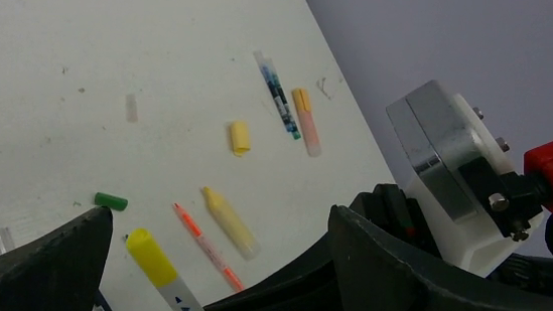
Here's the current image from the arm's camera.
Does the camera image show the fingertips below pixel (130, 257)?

No.

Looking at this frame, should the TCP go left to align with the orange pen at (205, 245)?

Yes.

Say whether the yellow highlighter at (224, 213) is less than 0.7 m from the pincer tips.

Yes.

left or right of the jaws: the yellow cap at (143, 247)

Left.

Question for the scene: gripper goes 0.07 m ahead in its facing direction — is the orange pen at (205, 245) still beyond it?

Yes.

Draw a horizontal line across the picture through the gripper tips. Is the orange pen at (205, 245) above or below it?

Below.

